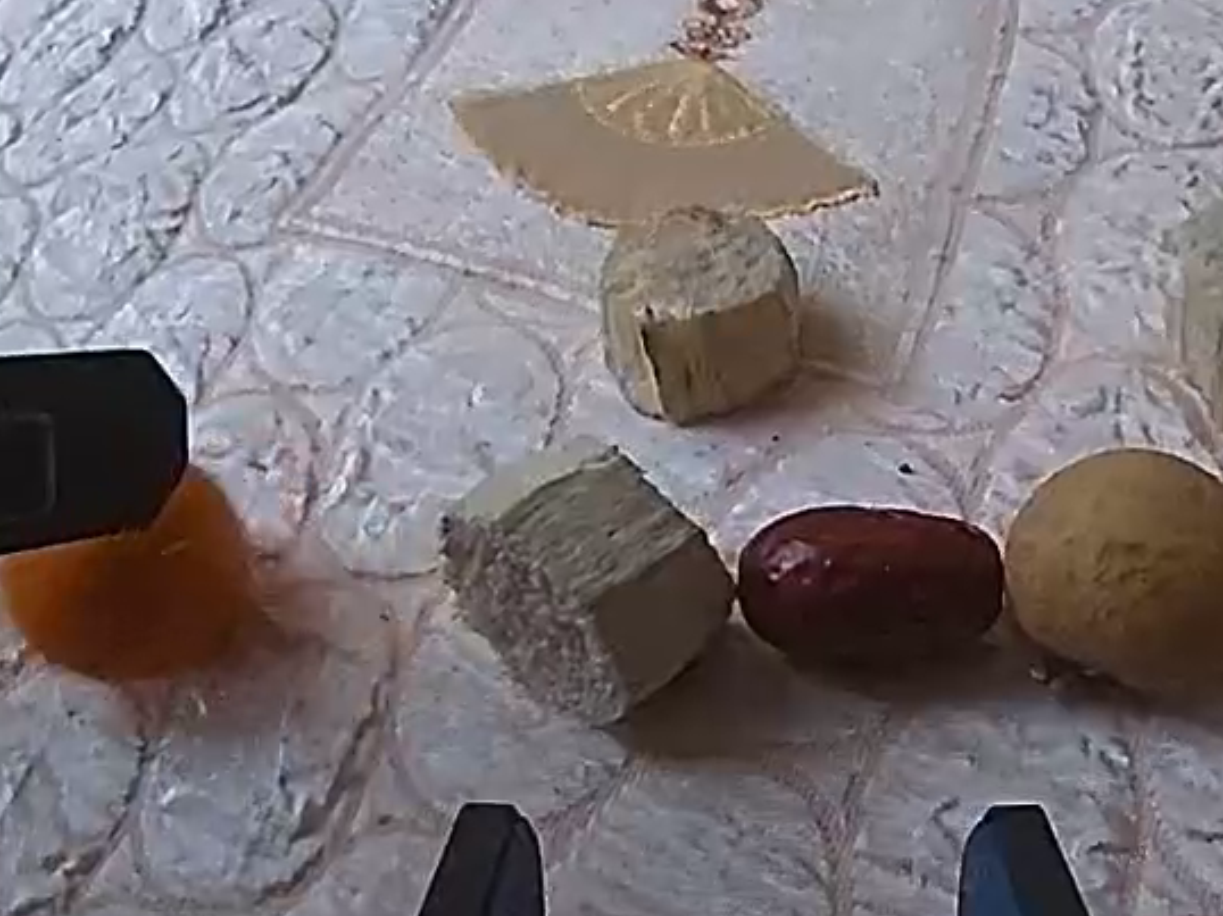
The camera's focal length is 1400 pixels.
**Question:** Is the gripper opening of 2 inches wide enough to fit around the date? Yes or no?
**Answer:** yes

**Question:** The date: which way does the orange @ <126, 596> have to move to get there, right or left?
**Answer:** right

